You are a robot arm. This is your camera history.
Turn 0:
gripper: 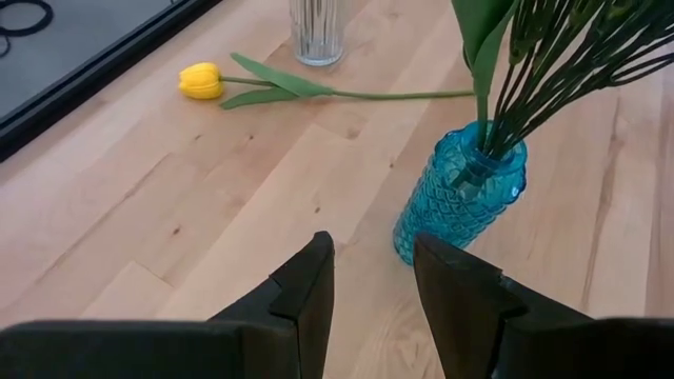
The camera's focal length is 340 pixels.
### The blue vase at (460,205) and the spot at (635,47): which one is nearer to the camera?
That would be the spot at (635,47).

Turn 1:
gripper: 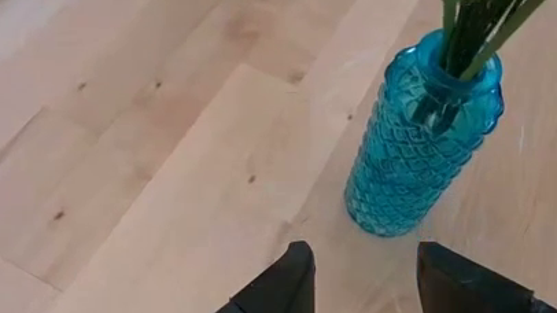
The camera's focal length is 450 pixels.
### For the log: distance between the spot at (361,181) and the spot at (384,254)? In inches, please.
The distance is about 2.2 inches.

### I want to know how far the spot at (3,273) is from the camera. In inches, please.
The camera is 10.4 inches from the spot at (3,273).

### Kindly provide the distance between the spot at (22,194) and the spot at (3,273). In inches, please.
Looks like 2.0 inches.

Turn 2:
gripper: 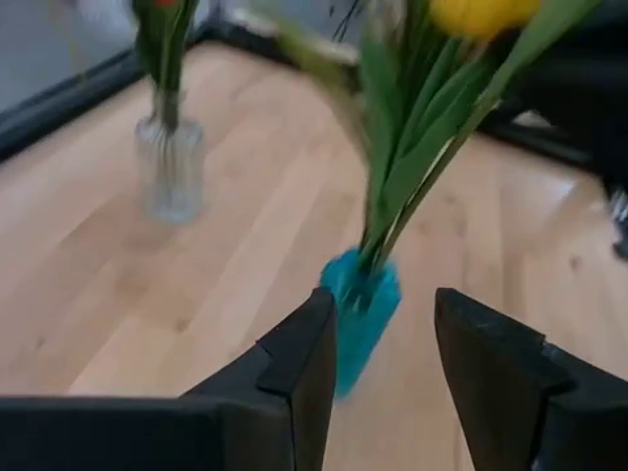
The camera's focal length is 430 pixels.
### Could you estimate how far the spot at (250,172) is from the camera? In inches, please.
Maybe 20.7 inches.

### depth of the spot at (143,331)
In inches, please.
Maybe 13.8 inches.

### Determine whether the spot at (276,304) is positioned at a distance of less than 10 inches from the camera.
no

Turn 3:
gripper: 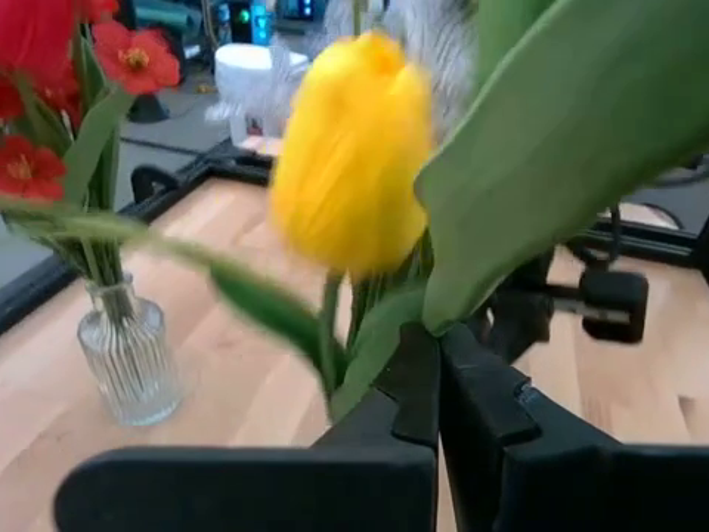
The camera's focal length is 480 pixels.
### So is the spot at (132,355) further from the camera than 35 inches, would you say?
no

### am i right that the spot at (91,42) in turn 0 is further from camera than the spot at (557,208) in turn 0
yes

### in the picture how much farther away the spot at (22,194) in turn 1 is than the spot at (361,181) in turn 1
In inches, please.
1.5 inches behind.

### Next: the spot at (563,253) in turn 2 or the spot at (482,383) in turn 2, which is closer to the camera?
The spot at (482,383) in turn 2, it seems.

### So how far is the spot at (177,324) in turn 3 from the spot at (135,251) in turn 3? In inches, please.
approx 6.0 inches

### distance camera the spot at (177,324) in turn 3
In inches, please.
Its depth is about 19.5 inches.

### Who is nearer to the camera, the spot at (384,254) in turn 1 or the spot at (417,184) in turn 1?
I'd say the spot at (417,184) in turn 1.

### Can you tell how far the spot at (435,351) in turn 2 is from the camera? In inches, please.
Somewhere near 15.2 inches.

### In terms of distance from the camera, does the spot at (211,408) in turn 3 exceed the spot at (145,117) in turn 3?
no

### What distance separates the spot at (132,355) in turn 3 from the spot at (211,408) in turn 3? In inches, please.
Best guess: 3.4 inches.

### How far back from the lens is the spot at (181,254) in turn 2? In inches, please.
Close to 16.3 inches.

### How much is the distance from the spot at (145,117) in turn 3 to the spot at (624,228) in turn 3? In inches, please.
Roughly 138.1 inches.

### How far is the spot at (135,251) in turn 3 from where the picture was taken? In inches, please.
It's about 23.5 inches away.

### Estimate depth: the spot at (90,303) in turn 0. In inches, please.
It's 9.9 inches away.

